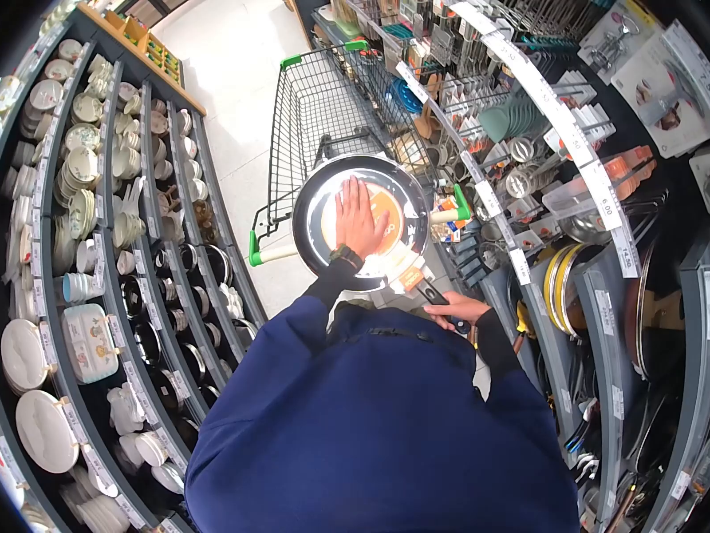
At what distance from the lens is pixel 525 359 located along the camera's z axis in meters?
0.938

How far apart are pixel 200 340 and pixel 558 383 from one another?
1368 mm

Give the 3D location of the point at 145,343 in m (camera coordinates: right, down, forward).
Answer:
(-0.823, 0.288, 0.808)

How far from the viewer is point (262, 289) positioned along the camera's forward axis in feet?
5.497

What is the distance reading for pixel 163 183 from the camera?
132.3 cm

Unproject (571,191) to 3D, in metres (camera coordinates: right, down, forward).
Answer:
(0.465, -0.170, 0.442)

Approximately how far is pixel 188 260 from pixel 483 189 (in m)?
1.356

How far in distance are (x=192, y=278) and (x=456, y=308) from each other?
126.5cm

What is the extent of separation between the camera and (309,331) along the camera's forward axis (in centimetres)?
44.8

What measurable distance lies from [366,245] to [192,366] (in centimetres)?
85.5

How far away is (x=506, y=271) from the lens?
3.184ft

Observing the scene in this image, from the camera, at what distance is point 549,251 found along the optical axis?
90.3cm

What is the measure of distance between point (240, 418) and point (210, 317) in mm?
1171

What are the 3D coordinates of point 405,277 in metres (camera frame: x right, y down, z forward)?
(0.103, 0.022, 0.552)

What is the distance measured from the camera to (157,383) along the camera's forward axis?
791mm

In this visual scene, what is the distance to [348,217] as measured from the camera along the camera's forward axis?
0.574 metres

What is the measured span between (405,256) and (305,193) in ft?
0.846

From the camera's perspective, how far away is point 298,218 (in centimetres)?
57.4
